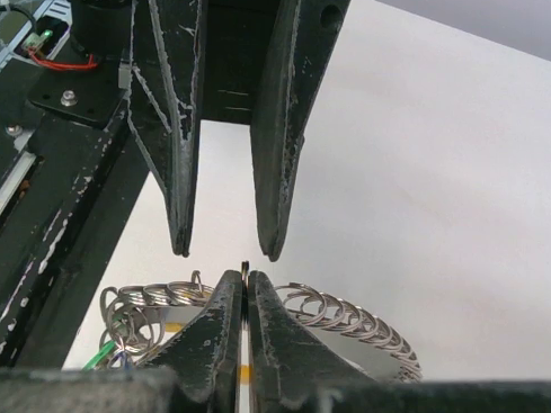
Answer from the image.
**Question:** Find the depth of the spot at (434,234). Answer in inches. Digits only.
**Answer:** 18

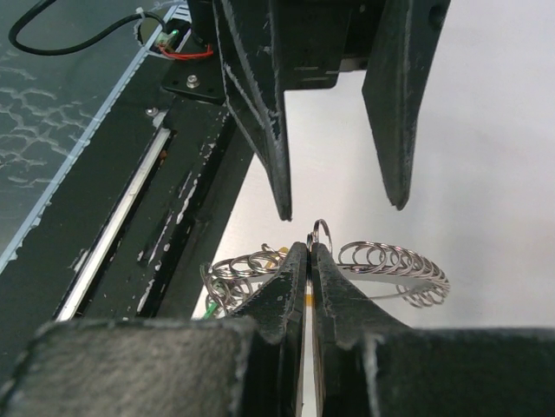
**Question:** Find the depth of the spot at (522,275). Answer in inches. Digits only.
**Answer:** 12

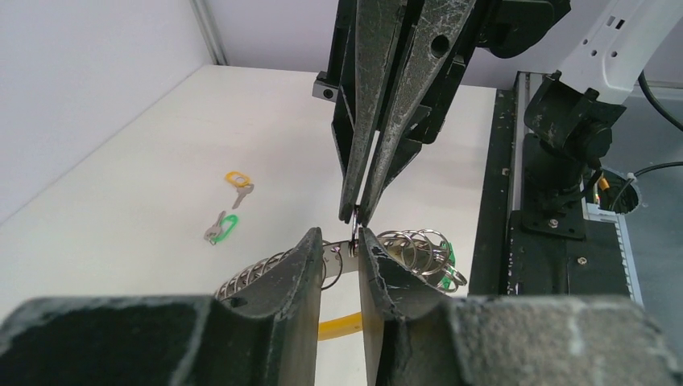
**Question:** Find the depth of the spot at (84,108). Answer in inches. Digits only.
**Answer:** 25

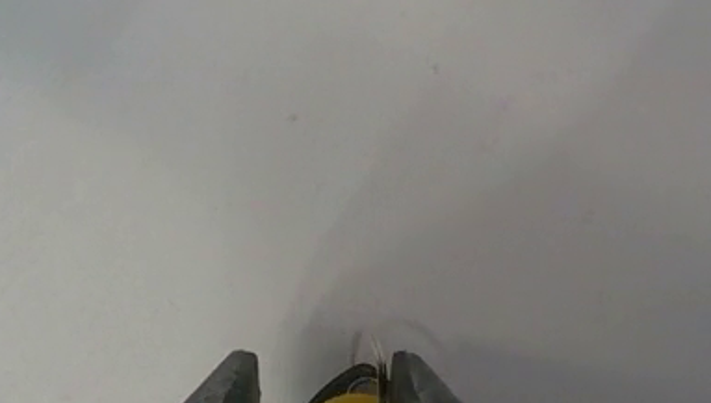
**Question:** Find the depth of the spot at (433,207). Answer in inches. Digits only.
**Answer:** 7

